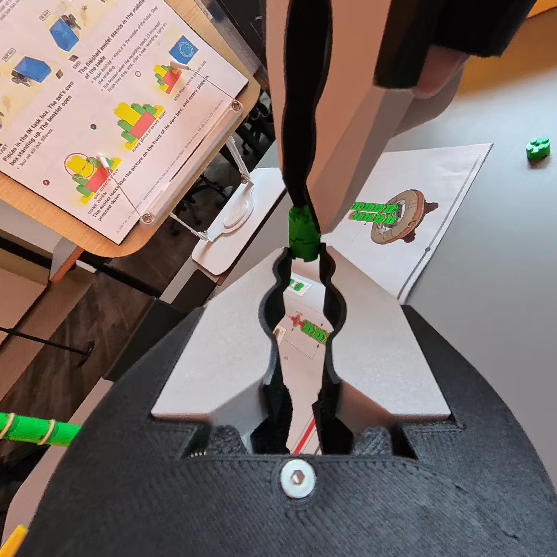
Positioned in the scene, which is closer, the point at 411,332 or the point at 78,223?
the point at 411,332

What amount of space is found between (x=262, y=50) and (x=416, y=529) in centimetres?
41.1

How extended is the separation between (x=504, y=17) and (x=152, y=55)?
436 millimetres

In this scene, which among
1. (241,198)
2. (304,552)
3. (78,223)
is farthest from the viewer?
(241,198)

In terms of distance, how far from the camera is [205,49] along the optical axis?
39.6cm

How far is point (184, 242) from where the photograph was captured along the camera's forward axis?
2777 millimetres

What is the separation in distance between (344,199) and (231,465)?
0.088m

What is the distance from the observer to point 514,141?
0.248m

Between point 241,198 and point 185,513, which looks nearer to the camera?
point 185,513

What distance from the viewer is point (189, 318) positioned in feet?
0.307

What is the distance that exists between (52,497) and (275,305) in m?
0.068

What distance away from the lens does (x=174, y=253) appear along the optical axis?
2.810 meters

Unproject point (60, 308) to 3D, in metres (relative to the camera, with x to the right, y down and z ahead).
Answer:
(-3.214, 0.442, 4.765)

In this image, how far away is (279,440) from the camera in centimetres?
25.7

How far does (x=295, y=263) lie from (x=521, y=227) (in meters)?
0.231

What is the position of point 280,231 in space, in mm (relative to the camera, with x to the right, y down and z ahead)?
(7, -70, 436)

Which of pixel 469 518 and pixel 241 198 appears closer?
pixel 469 518

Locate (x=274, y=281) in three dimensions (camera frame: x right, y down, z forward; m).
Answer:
(-0.001, 0.001, 0.107)

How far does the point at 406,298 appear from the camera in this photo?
0.807 ft

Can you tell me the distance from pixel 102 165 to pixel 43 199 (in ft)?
0.252

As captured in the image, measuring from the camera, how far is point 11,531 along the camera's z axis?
1.707ft

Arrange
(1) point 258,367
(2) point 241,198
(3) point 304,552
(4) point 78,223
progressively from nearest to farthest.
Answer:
1. (3) point 304,552
2. (1) point 258,367
3. (4) point 78,223
4. (2) point 241,198

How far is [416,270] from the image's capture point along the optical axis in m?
0.250
